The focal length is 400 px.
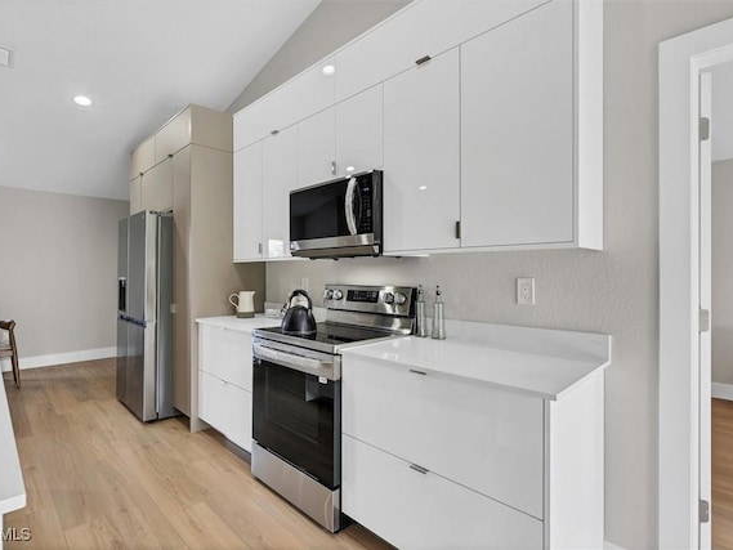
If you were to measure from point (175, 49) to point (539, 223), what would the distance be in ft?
10.4

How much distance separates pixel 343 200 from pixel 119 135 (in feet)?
10.7

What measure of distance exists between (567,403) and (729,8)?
149cm

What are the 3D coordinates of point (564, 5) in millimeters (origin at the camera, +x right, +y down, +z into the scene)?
(709, -966, 1459)

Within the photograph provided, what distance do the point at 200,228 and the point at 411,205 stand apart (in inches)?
79.2

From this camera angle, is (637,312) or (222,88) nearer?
(637,312)

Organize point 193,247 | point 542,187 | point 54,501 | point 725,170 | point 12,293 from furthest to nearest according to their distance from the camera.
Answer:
point 12,293 → point 725,170 → point 193,247 → point 54,501 → point 542,187

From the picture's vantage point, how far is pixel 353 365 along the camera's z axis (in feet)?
5.95

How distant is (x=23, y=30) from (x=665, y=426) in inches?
173

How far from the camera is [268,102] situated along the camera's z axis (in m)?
2.88

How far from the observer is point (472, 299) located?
2079 mm

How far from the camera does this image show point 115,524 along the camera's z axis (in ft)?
6.40

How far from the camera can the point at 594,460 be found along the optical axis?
1596 mm

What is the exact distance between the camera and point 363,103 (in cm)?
217

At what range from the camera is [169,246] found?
11.1 feet

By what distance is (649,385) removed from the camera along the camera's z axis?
1599 mm

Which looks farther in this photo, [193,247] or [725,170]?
[725,170]

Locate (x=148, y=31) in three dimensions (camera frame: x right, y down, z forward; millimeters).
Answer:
(-1631, -1822, 2947)

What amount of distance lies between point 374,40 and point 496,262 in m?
1.33

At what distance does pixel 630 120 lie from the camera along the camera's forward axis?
5.36 feet

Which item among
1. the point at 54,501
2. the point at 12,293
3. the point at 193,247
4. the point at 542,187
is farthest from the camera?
the point at 12,293

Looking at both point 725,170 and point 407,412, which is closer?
point 407,412

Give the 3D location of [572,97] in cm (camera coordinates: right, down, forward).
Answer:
(73, -63, 145)
